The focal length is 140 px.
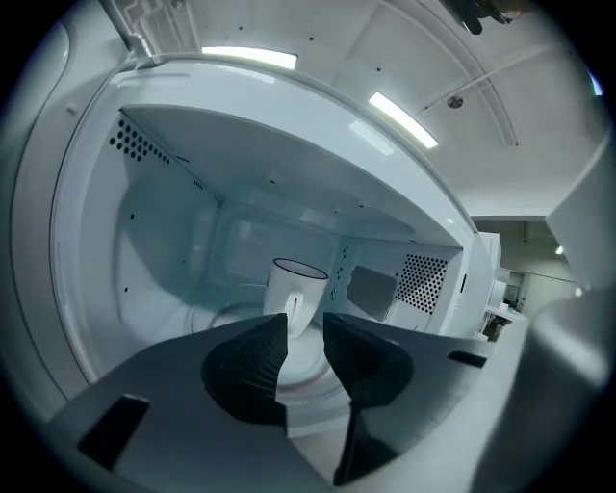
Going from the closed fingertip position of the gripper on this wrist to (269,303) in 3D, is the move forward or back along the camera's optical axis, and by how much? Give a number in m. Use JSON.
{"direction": "forward", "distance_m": 0.054}

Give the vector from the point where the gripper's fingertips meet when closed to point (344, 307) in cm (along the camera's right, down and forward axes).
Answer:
(6.8, 7.8, 17.1)

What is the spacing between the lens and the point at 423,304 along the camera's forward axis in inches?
5.56

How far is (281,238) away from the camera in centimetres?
31.3

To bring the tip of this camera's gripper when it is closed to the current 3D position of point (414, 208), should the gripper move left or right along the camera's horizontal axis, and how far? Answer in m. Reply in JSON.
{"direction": "right", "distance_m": 0.060}

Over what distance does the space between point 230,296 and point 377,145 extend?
0.291m

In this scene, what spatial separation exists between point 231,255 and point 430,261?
33.8cm

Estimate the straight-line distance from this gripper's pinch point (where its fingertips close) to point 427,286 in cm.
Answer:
14.0

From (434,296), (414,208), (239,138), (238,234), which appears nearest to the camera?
(239,138)

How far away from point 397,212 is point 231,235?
289 mm

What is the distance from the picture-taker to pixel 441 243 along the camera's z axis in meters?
0.126

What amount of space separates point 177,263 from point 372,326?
23.6cm

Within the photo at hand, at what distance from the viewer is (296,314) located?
159 mm

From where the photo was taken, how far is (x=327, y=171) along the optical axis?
2.86 inches

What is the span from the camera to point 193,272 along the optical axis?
21.3 centimetres

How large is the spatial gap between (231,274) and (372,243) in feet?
0.949

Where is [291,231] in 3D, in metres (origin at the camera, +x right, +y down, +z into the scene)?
(-0.036, -0.028, 0.318)

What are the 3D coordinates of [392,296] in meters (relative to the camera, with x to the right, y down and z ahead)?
(0.123, 0.075, 0.186)

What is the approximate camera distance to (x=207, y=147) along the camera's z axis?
2.62 inches

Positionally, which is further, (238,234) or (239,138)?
(238,234)

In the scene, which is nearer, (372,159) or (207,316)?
(372,159)

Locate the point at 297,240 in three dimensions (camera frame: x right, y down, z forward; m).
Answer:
(-0.022, -0.009, 0.325)

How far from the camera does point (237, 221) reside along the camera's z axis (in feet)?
0.918

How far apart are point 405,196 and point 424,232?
0.245 ft

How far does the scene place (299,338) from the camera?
17.7 cm

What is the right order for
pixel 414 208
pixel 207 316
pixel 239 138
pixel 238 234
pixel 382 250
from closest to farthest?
pixel 239 138
pixel 414 208
pixel 207 316
pixel 382 250
pixel 238 234

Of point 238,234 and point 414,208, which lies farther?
point 238,234
